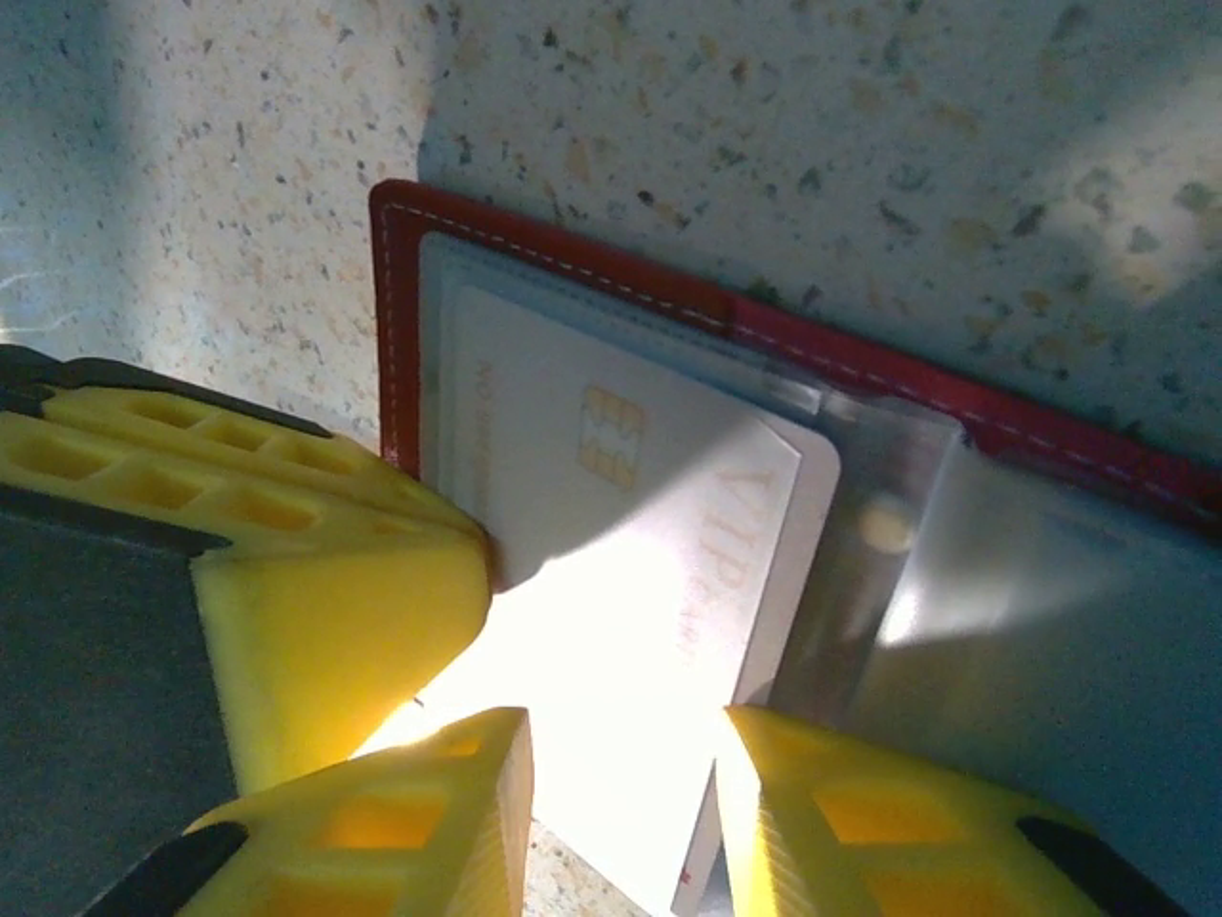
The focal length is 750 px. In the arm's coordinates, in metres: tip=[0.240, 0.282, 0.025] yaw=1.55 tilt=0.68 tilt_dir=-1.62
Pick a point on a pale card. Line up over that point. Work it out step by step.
Pale card: pixel (631, 518)
Spot straight below the gripper: (664, 706)
Gap right in the image: about -0.005 m
Gap up in the image: about 0.027 m
Image right, in the arm's axes = (cos(yaw), sin(yaw)) = (cos(1.55), sin(1.55)) = (0.021, 1.000)
Image up, in the arm's axes = (-sin(yaw), cos(yaw)) = (-1.000, 0.021)
Move = gap right * image right + gap up * image up = -0.005 * (0.021, 1.000) + 0.027 * (-1.000, 0.021) = (-0.027, -0.004) m
Goal = tip + move = (0.240, 0.282) + (-0.027, -0.004) = (0.213, 0.278) m
Distance to move = sqrt((-0.027)^2 + (-0.004)^2) = 0.027 m
Lined up before the move (within 0.02 m)? 0.027 >= 0.02, so no
